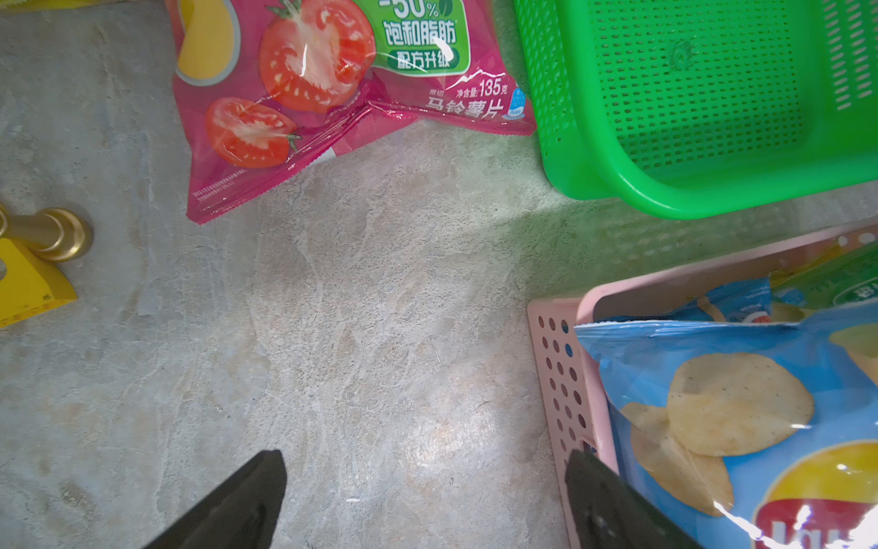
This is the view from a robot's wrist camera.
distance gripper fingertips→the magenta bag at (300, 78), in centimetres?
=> 15.8
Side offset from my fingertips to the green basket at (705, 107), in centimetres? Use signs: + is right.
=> 25.8
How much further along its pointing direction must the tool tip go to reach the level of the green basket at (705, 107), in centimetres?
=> 26.1
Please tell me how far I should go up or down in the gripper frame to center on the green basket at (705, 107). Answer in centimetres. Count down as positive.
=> -9.8
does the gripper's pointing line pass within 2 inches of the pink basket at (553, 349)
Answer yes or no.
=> No.
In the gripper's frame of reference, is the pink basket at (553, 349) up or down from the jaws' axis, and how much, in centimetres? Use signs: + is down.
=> 4.5
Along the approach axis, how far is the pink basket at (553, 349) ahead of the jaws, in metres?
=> 0.109
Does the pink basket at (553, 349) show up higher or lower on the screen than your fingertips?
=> Higher.
